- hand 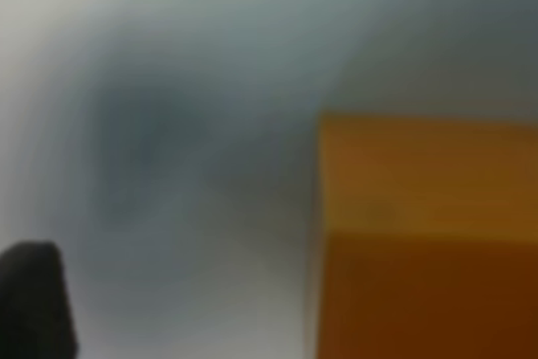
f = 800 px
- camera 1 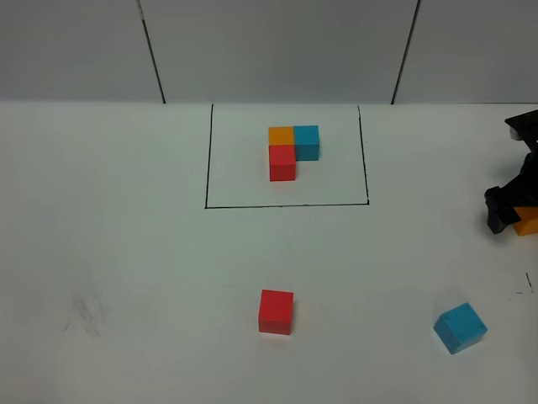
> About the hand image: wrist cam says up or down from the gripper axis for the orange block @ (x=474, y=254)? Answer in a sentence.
From the wrist cam's viewpoint, getting the tool on the orange block @ (x=474, y=254) means going up.
